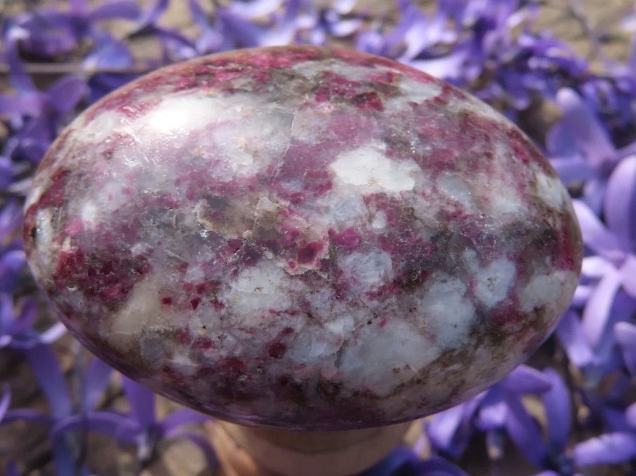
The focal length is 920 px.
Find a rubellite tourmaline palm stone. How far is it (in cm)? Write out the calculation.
Location: (303, 238)
Endpoints: (28, 215), (577, 260)
Span in pixels = sqrt((577 - 28)^2 + (260 - 215)^2) = 551 px
Physical span: about 6.4 cm
Depth = focal length * physical span / span in pixels = 920 * 6.4 / 551 = 10.7 cm
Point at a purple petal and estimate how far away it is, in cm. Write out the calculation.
Location: (100, 425)
Endpoints: (56, 423), (140, 429)
Span in pixels = sqrt((140 - 56)^2 + (429 - 423)^2) = 84 px
Physical span: about 1.3 cm
Depth = focal length * physical span / span in pixels = 920 * 1.3 / 84 = 14.2 cm
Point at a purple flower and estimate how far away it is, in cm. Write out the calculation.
Location: (141, 424)
Endpoints: (58, 422), (205, 437)
Span in pixels = sqrt((205 - 58)^2 + (437 - 422)^2) = 148 px
Physical span: about 2.2 cm
Depth = focal length * physical span / span in pixels = 920 * 2.2 / 148 = 13.7 cm
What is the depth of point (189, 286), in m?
0.104
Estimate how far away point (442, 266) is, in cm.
10.5
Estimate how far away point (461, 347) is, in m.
0.107
